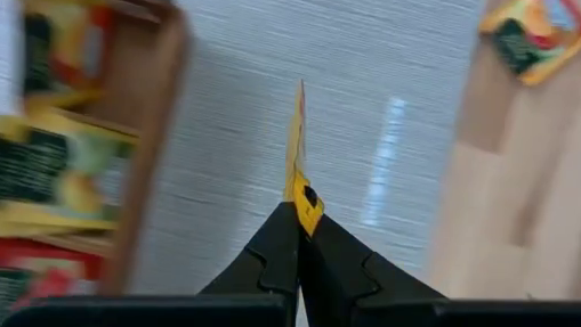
pixel (538, 34) observed depth (millimetres) ... 301
distance between pixel (344, 49) and pixel (201, 7) (millimetres) ... 113
far object pixel (344, 49) vs pixel (317, 228) ... pixel (344, 49)
pixel (201, 7) depth value (millimetres) ... 273
distance pixel (59, 40) to pixel (538, 34) (millimetres) ... 344
depth order pixel (186, 323) vs pixel (59, 40) - farther ... pixel (59, 40)
camera-to-pixel (549, 131) distance (millimetres) ... 306
